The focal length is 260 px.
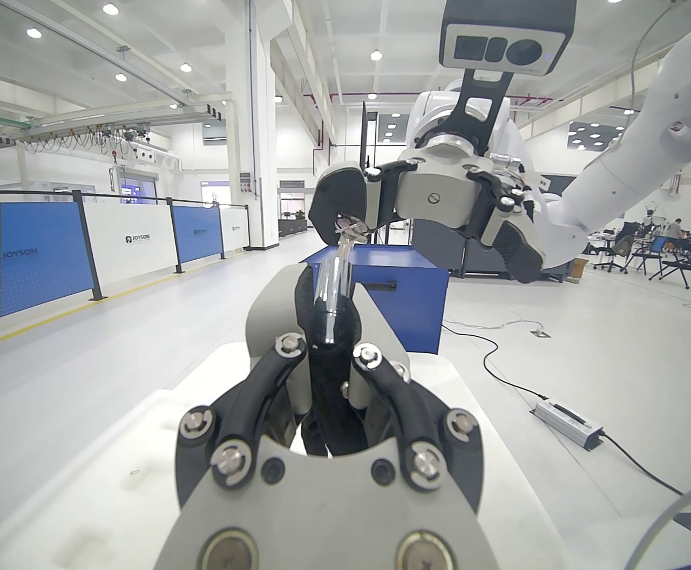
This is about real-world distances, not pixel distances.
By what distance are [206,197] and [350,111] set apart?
5247 mm

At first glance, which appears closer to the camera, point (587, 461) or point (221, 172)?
point (587, 461)

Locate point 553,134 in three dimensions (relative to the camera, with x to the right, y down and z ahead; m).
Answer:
(6.335, -4.393, 6.852)

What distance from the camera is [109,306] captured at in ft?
8.81

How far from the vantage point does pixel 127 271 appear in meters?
3.33

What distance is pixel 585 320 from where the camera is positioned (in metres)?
2.48

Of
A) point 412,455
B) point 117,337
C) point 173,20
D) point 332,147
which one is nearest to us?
point 412,455

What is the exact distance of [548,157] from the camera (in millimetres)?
7040

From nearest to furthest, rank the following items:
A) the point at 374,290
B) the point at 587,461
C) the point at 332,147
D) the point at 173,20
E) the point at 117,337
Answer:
the point at 374,290 < the point at 587,461 < the point at 117,337 < the point at 173,20 < the point at 332,147

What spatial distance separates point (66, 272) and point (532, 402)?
415.2cm

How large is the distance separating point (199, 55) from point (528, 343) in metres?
7.38

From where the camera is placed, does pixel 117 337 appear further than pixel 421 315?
Yes

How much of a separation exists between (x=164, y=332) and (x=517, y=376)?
263.5 cm

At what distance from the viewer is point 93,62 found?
444.6 cm

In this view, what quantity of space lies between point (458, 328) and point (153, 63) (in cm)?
689.7

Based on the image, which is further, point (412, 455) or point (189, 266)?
point (189, 266)

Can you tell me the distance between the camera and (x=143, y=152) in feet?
20.95

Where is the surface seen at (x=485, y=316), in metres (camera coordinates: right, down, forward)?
(1.586, 0.275, 2.615)

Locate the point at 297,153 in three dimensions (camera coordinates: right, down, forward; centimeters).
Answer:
(-103.2, -424.6, 799.6)

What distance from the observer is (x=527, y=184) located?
0.23 meters

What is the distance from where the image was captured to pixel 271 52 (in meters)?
5.32

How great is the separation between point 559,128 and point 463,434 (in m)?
10.32

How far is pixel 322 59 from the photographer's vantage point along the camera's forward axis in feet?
19.88
